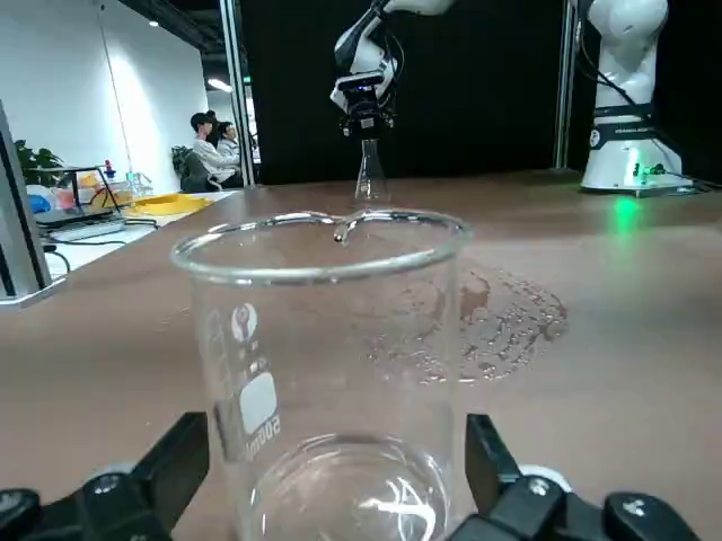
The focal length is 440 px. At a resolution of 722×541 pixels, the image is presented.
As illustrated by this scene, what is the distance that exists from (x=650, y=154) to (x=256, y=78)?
122.6 centimetres

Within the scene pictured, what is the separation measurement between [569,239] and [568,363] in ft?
1.18

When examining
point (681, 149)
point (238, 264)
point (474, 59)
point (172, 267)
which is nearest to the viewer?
point (238, 264)

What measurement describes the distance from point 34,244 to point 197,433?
18.34 inches

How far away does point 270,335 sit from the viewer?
0.547ft

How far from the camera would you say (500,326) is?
0.34m

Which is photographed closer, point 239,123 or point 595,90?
point 595,90

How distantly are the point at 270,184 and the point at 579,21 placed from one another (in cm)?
113.6

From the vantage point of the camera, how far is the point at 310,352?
0.17 meters

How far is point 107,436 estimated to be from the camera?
239mm

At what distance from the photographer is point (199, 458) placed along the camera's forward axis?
13.2 centimetres

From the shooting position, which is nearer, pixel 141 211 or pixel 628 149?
pixel 628 149

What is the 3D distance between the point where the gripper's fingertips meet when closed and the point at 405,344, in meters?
0.05

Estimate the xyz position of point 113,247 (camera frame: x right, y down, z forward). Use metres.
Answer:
(-0.418, -0.049, 0.728)

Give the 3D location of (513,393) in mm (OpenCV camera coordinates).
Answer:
(88, 69, 255)

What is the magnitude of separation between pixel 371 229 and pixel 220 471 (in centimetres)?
14.6

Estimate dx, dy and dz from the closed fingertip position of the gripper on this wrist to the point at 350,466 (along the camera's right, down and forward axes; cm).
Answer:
(0.3, 2.0, 0.8)

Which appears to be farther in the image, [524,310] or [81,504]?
[524,310]

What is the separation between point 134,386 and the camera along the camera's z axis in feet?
0.95

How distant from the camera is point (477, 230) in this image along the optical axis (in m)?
0.68

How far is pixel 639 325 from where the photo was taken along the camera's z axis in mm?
332

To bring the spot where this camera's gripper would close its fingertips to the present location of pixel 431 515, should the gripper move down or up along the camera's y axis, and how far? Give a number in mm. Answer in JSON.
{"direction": "down", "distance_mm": 39}

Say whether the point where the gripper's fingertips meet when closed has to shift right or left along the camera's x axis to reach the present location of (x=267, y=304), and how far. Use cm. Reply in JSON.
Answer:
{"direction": "left", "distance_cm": 2.8}

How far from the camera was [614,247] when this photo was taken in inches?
21.43

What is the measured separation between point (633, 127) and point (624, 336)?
0.80 meters

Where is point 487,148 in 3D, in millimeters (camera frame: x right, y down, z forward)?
(462, -476, 1615)

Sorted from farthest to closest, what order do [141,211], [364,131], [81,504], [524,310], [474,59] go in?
[474,59] → [141,211] → [364,131] → [524,310] → [81,504]
